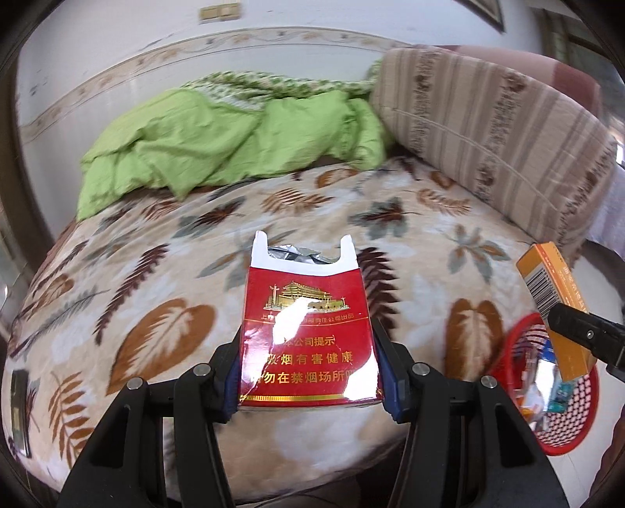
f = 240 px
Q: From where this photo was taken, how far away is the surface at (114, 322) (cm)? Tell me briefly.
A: 24.8 cm from the camera.
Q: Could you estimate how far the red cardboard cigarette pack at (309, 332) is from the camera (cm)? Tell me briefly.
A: It's about 9.3 cm away.
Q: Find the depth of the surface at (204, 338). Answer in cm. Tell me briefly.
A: 24.2 cm, roughly.
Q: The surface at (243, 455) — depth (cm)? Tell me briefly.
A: The surface at (243, 455) sits about 15.2 cm away.
